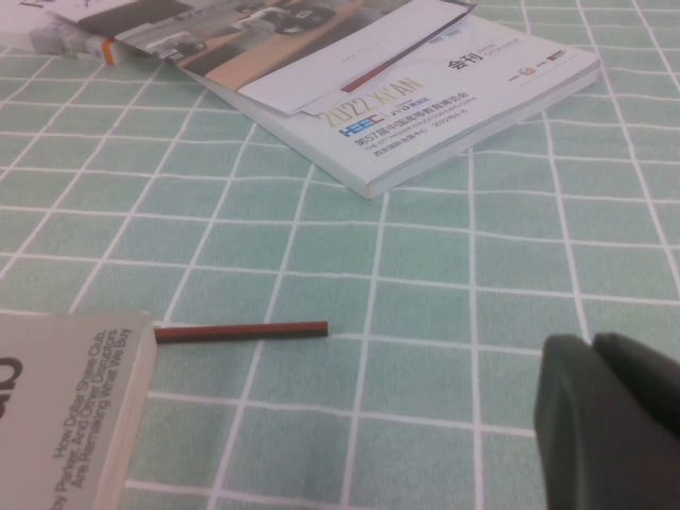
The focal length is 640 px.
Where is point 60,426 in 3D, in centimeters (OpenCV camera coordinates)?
(-9.8, 6.0, 23.5)

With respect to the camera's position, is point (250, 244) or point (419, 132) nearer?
point (250, 244)

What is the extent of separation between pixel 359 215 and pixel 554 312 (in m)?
0.116

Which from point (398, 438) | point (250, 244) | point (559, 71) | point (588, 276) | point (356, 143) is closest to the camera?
point (398, 438)

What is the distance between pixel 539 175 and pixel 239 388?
217 millimetres

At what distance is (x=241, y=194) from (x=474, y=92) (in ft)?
0.551

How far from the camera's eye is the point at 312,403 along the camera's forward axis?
0.867ft

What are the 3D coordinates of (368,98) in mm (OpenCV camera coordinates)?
(24, -108, 423)

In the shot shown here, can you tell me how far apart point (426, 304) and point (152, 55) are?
1.145ft

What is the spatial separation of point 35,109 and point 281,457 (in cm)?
35.0

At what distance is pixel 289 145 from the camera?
0.410 m

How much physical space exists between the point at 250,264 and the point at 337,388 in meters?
0.092

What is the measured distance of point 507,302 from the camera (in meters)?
0.301

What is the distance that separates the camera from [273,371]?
0.911 feet

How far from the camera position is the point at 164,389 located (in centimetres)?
27.4

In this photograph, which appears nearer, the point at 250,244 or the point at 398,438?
the point at 398,438

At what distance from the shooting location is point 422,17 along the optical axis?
0.501 metres

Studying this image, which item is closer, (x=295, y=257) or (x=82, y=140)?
(x=295, y=257)

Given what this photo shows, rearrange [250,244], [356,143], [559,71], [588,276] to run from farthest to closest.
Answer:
[559,71], [356,143], [250,244], [588,276]

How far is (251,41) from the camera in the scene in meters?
0.482

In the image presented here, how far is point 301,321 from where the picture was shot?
0.298 metres

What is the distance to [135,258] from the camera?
340mm

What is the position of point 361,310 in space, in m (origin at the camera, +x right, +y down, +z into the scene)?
(0.014, 0.023, 0.302)
